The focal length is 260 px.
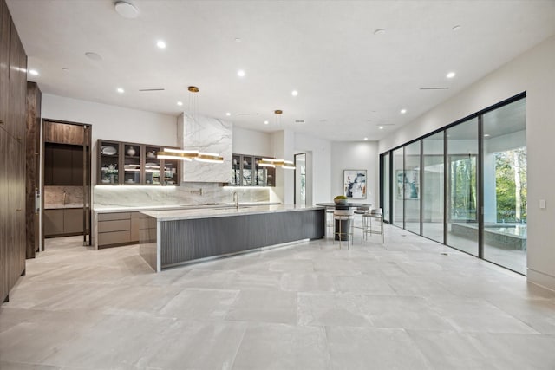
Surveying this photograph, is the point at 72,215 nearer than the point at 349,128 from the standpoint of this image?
Yes

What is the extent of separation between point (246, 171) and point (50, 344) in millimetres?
6580

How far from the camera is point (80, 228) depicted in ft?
23.2

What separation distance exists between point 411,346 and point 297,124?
6916 millimetres

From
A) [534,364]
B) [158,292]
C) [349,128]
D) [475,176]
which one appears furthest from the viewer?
[349,128]

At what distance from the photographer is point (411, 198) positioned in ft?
26.0

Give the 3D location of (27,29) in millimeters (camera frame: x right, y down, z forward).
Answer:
(-3158, -1970, 3277)

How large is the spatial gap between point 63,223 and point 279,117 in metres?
6.46

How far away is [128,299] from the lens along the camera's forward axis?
305 centimetres

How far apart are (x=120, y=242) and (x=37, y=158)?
236cm

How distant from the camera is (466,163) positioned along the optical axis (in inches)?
207

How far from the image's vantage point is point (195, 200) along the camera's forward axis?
24.4 feet

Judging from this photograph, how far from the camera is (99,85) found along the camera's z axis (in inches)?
200

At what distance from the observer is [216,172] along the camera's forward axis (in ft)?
24.4

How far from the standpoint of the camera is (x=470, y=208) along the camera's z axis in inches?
202

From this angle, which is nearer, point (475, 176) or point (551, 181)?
point (551, 181)

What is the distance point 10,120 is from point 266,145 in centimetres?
695

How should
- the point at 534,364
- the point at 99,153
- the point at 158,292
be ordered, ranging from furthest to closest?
the point at 99,153
the point at 158,292
the point at 534,364

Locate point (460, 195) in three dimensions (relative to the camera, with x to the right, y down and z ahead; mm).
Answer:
(3842, 219, 5465)

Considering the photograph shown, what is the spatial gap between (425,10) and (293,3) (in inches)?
58.3

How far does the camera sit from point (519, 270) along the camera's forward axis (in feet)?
13.4

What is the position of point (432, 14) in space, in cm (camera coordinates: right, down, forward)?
(176, -195, 296)

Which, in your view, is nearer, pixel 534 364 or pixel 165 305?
pixel 534 364
